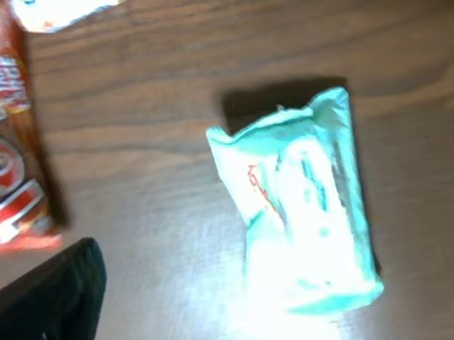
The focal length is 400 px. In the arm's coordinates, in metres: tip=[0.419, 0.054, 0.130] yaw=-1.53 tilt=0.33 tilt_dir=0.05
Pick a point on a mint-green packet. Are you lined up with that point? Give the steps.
Mint-green packet: at (287, 159)
Going straight down, the gripper lands at: (275, 169)
Error right in the picture ≈ 0.006 m
Error up in the picture ≈ 0.005 m
Picture right, in the arm's axes = (cos(yaw), sin(yaw)) = (cos(-1.53), sin(-1.53)) = (0.041, -0.999)
Picture up, in the arm's axes = (-sin(yaw), cos(yaw)) = (0.999, 0.041)
Move = error right × picture right + error up × picture up = 0.006 × (0.041, -0.999) + 0.005 × (0.999, 0.041) = (0.005, -0.006) m
New position = tip + move = (0.419, 0.054) + (0.005, -0.006) = (0.424, 0.048) m
Distance to move = √(0.005² + (-0.006)²) = 0.008 m
Lined up (within 0.02 m)? 0.008 < 0.02, so yes
